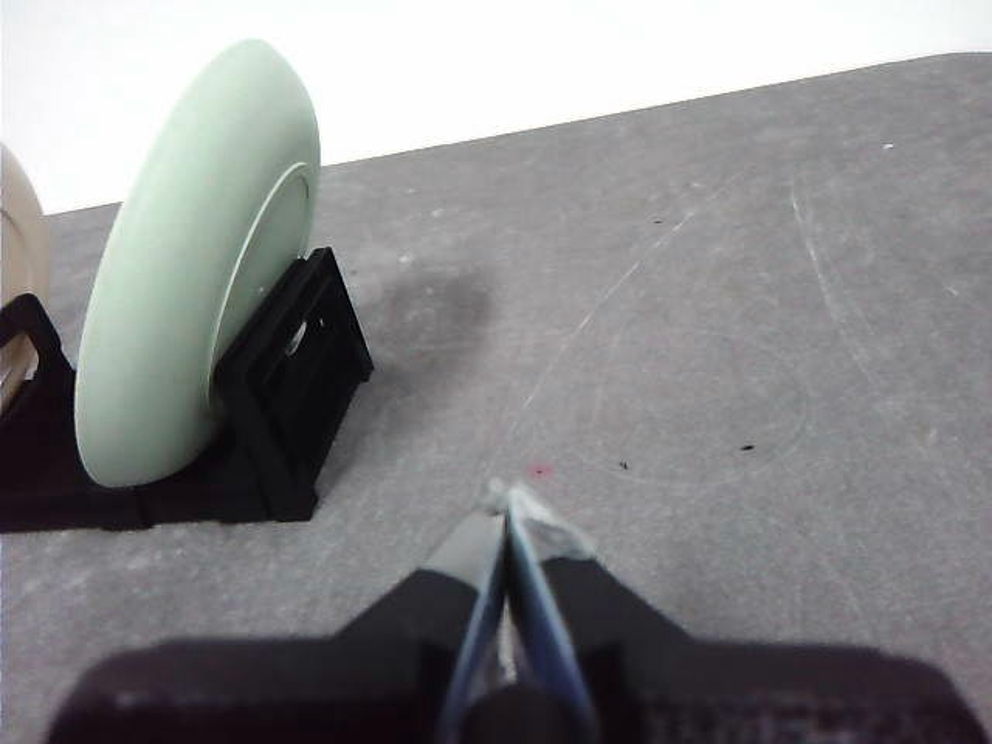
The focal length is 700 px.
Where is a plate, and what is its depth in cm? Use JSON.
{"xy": [214, 217], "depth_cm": 23.2}
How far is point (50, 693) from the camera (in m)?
0.26
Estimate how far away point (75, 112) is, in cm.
73.7
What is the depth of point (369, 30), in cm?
68.8
